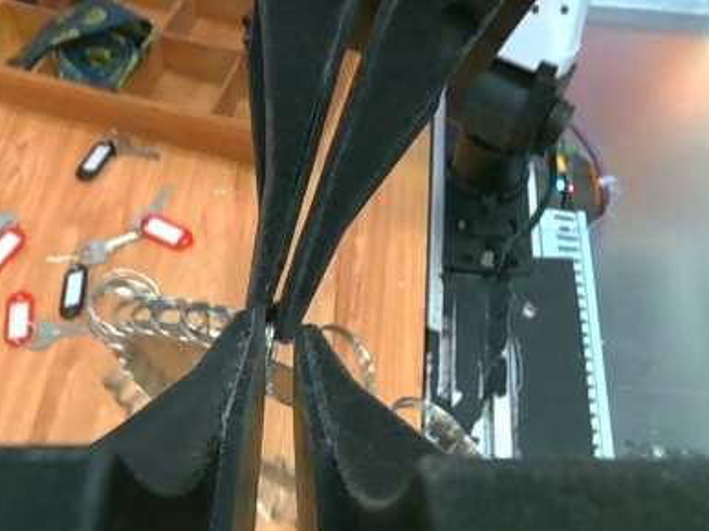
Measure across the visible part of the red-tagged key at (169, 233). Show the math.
True span: about 4.4 cm
Edges: (144, 221), (190, 244)
Span in pixels = sqrt((190 - 144)^2 + (244 - 221)^2) = 51 px
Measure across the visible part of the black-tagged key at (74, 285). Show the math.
True span: about 4.7 cm
Edges: (70, 320), (77, 263)
Span in pixels = sqrt((77 - 70)^2 + (320 - 263)^2) = 57 px
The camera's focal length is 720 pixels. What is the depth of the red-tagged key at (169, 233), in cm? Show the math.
Depth = focal length * true span / span in pixels = 720 * 4.4 / 51 = 62.1 cm
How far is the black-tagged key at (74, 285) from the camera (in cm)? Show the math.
Depth = focal length * true span / span in pixels = 720 * 4.7 / 57 = 59.4 cm
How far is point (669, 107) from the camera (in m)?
0.675
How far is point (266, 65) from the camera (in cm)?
13.5
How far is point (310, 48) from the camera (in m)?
0.132
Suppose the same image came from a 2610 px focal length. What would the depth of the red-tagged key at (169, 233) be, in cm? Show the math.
Depth = focal length * true span / span in pixels = 2610 * 4.4 / 51 = 225.2 cm
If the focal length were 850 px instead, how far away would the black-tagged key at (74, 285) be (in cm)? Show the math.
Depth = focal length * true span / span in pixels = 850 * 4.7 / 57 = 70.1 cm
